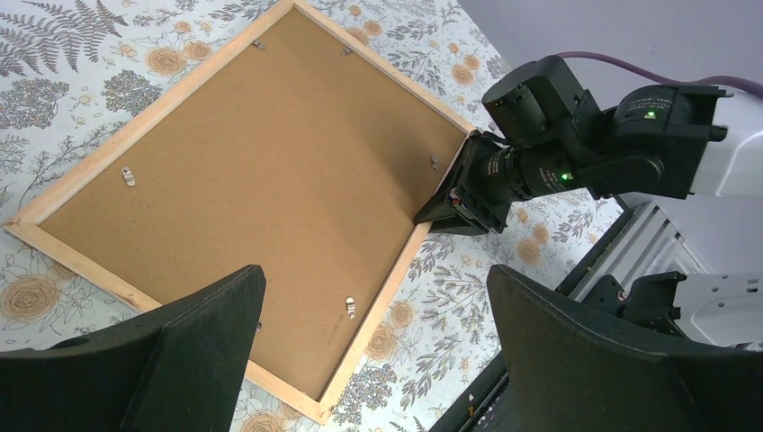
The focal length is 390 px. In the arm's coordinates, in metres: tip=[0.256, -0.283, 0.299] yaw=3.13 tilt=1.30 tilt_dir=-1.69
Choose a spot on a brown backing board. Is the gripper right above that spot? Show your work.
Brown backing board: at (287, 179)
Where the gripper would land: (281, 340)
Gap right in the picture ≈ -0.011 m
Gap up in the picture ≈ 0.182 m
Picture right, in the arm's axes = (cos(yaw), sin(yaw)) = (cos(3.13), sin(3.13)) = (-1.000, 0.012)
Picture up, in the arm's axes = (-sin(yaw), cos(yaw)) = (-0.012, -1.000)
Move = gap right × picture right + gap up × picture up = -0.011 × (-1.000, 0.012) + 0.182 × (-0.012, -1.000) = (0.009, -0.182) m
New position = tip + move = (0.256, -0.283) + (0.009, -0.182) = (0.265, -0.465) m
Distance to move = √(0.009² + (-0.182)²) = 0.182 m
Lined up (within 0.02 m)? 0.182 ≥ 0.02, so no
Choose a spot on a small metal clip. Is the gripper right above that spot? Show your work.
Small metal clip: at (128, 175)
Where the gripper would land: (281, 340)
Gap right in the picture ≈ -0.171 m
Gap up in the picture ≈ 0.156 m
Picture right, in the arm's axes = (cos(yaw), sin(yaw)) = (cos(3.13), sin(3.13)) = (-1.000, 0.012)
Picture up, in the arm's axes = (-sin(yaw), cos(yaw)) = (-0.012, -1.000)
Move = gap right × picture right + gap up × picture up = -0.171 × (-1.000, 0.012) + 0.156 × (-0.012, -1.000) = (0.169, -0.158) m
New position = tip + move = (0.256, -0.283) + (0.169, -0.158) = (0.425, -0.441) m
Distance to move = √(0.169² + (-0.158)²) = 0.231 m
Lined up (within 0.02 m)? 0.231 ≥ 0.02, so no
